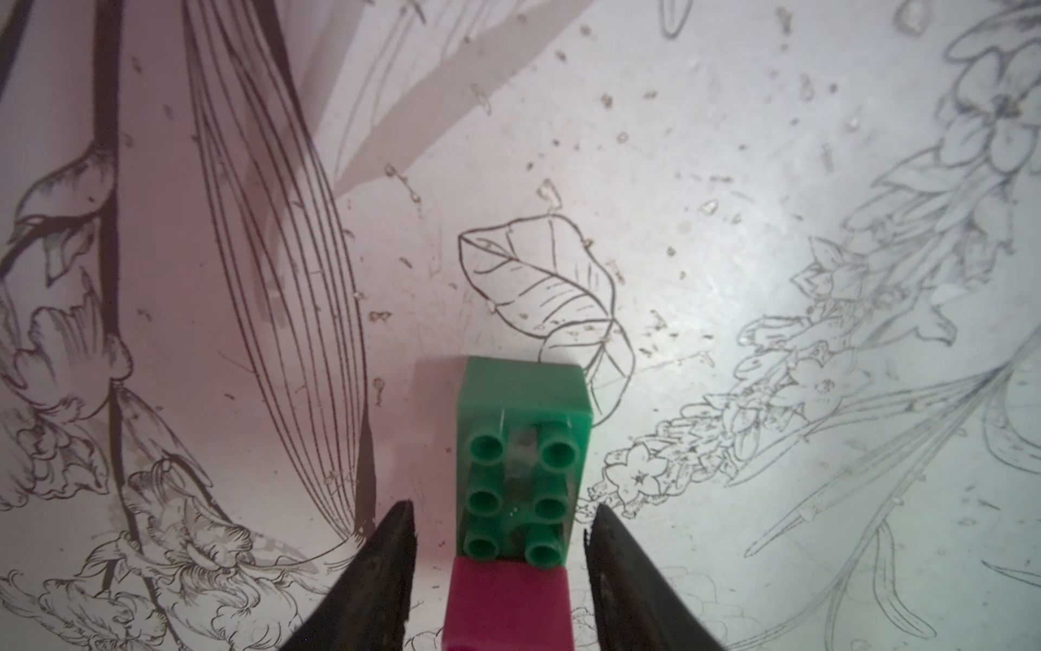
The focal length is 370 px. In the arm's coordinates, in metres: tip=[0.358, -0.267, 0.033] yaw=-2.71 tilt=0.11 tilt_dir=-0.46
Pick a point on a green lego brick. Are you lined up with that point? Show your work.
Green lego brick: at (524, 451)
Spot straight below the gripper: (508, 462)
Error right in the picture ≈ 0.005 m
Error up in the picture ≈ 0.023 m
Picture right, in the arm's axes = (cos(yaw), sin(yaw)) = (cos(-2.71), sin(-2.71)) = (-0.908, -0.418)
Picture up, in the arm's axes = (-sin(yaw), cos(yaw)) = (0.418, -0.908)
Move = error right · picture right + error up · picture up = 0.005 · (-0.908, -0.418) + 0.023 · (0.418, -0.908) = (0.005, -0.023) m
Target = tip + move = (0.358, -0.267) + (0.005, -0.023) = (0.363, -0.290) m
Distance to move = √(0.005² + (-0.023)²) = 0.024 m
Lined up (within 0.02 m)? 0.024 ≥ 0.02, so no
